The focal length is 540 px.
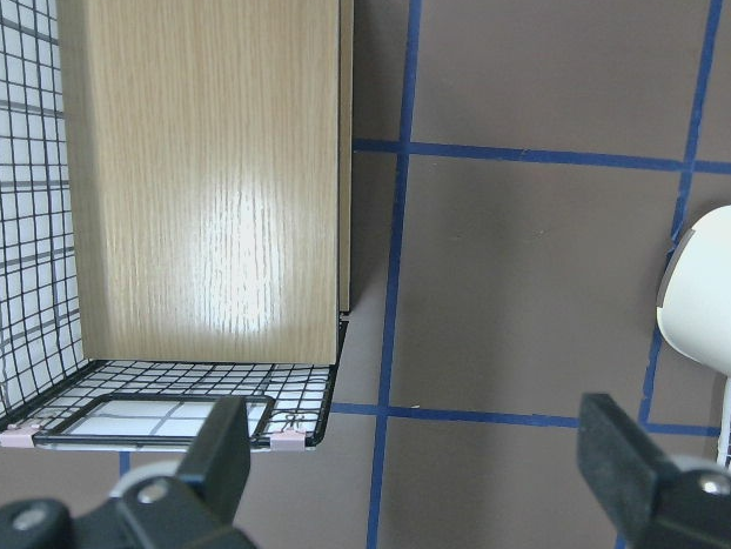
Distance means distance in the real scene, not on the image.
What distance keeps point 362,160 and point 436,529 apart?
1.124 ft

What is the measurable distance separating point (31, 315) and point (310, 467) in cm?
26.2

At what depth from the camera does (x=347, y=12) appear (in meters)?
0.402

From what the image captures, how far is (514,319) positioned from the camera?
48.0 cm

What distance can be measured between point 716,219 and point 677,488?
44.1 cm

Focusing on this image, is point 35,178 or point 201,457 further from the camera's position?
point 35,178

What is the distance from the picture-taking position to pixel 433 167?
0.465 meters

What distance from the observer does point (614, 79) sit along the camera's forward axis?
45.6 centimetres

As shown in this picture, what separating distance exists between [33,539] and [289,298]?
323mm

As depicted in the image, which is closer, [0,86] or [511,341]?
[0,86]

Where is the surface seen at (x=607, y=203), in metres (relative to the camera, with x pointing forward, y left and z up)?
(0.467, -0.208, 0.061)

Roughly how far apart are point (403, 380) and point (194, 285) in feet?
0.661

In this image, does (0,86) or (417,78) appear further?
(417,78)

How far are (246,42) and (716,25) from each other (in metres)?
0.385

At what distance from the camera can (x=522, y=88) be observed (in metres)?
0.458

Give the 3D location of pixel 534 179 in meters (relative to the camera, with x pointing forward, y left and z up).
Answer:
(0.466, -0.145, 0.082)

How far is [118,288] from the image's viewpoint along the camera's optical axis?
40.3 cm

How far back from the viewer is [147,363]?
1.431ft

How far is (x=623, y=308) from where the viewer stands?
47.7cm

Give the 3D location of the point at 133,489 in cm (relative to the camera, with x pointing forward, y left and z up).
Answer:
(9.9, 4.2, -3.9)

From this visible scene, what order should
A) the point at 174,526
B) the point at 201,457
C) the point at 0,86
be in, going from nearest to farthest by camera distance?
the point at 174,526 < the point at 201,457 < the point at 0,86

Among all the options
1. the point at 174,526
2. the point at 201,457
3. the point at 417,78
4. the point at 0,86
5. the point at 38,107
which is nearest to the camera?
the point at 174,526

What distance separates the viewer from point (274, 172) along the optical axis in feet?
1.291
